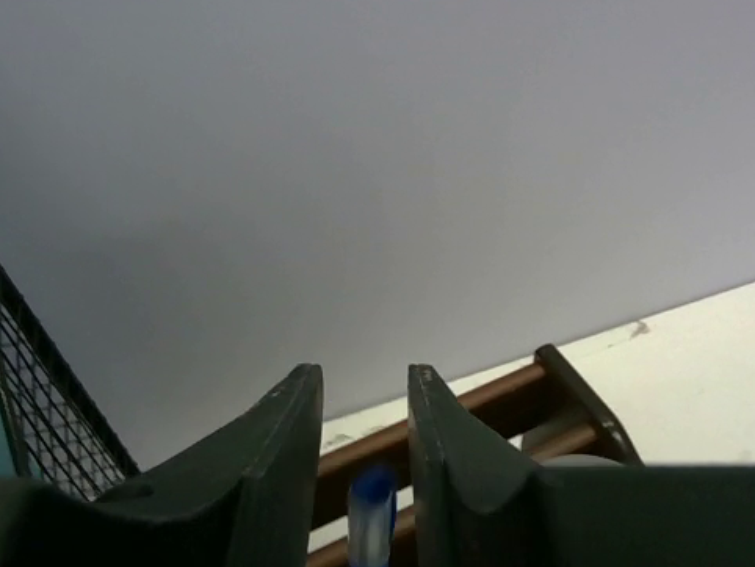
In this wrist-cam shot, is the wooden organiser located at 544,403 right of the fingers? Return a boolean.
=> True
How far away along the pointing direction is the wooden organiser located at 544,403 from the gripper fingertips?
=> About 5.0 centimetres.
